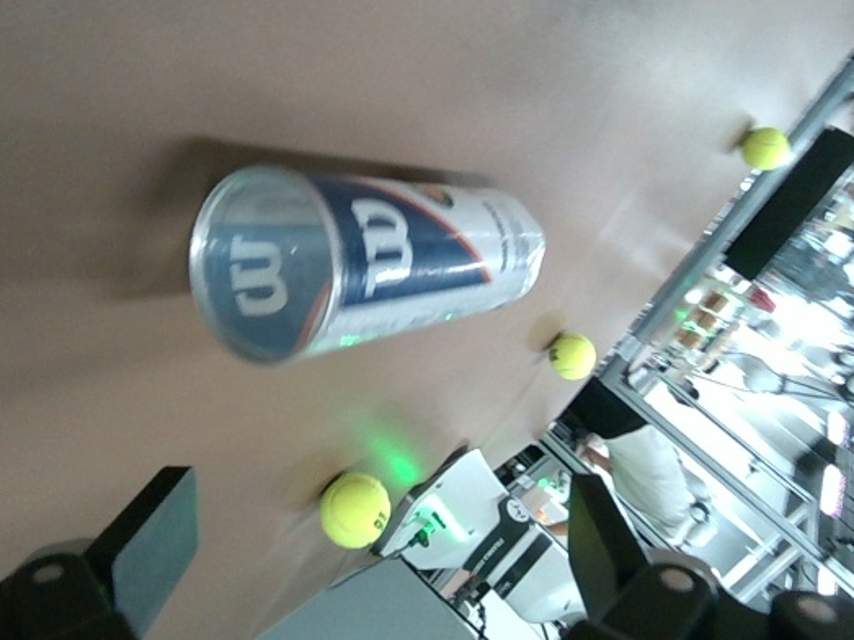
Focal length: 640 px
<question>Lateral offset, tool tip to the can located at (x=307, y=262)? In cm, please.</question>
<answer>Left: 3.3 cm</answer>
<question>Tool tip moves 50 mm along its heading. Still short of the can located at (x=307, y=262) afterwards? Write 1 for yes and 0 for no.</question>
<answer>1</answer>
